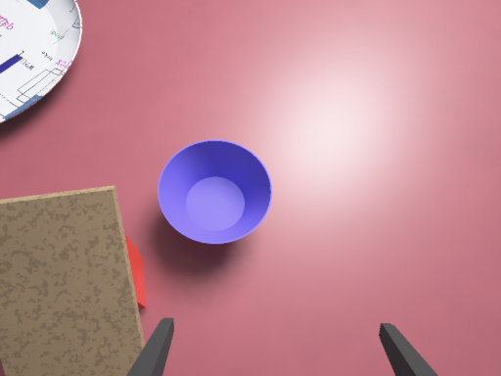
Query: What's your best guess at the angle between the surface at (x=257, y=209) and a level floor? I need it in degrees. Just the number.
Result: 59
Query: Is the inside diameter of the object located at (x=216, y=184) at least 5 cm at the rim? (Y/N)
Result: Y.
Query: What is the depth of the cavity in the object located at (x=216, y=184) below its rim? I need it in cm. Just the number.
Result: 3
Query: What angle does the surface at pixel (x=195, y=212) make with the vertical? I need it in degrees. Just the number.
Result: 89
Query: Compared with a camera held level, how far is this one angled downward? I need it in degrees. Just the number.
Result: 65
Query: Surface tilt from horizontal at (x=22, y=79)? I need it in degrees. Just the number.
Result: 0
